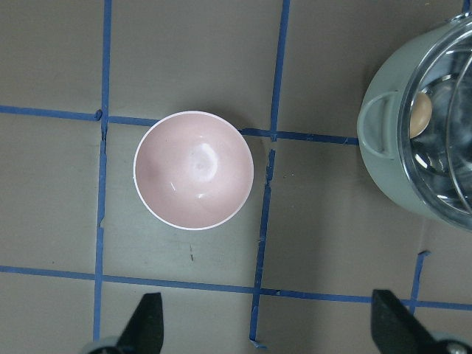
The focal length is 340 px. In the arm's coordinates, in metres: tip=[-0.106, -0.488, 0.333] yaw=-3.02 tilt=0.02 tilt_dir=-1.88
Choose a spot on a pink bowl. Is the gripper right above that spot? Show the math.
Pink bowl: at (194, 167)
Going straight down, the gripper lands at: (246, 196)
Gap right in the picture ≈ -0.072 m
Gap up in the picture ≈ 0.043 m
Picture right, in the arm's axes = (cos(yaw), sin(yaw)) = (cos(-3.02), sin(-3.02)) = (-0.993, -0.121)
Picture up, in the arm's axes = (-sin(yaw), cos(yaw)) = (0.121, -0.993)
Move = gap right × picture right + gap up × picture up = -0.072 × (-0.993, -0.121) + 0.043 × (0.121, -0.993) = (0.077, -0.034) m
Goal = tip + move = (-0.106, -0.488) + (0.077, -0.034) = (-0.029, -0.522) m
Length of the move = √(0.077² + (-0.034)²) = 0.084 m
Lined up (within 0.02 m)? 0.084 ≥ 0.02, so no
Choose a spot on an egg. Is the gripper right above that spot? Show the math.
Egg: at (422, 110)
Going straight down, the gripper lands at: (246, 196)
Gap right in the picture ≈ 0.209 m
Gap up in the picture ≈ 0.109 m
Picture right, in the arm's axes = (cos(yaw), sin(yaw)) = (cos(-3.02), sin(-3.02)) = (-0.993, -0.121)
Picture up, in the arm's axes = (-sin(yaw), cos(yaw)) = (0.121, -0.993)
Move = gap right × picture right + gap up × picture up = 0.209 × (-0.993, -0.121) + 0.109 × (0.121, -0.993) = (-0.194, -0.134) m
Goal = tip + move = (-0.106, -0.488) + (-0.194, -0.134) = (-0.300, -0.622) m
Length of the move = √((-0.194)² + (-0.134)²) = 0.236 m
Lined up (within 0.02 m)? 0.236 ≥ 0.02, so no
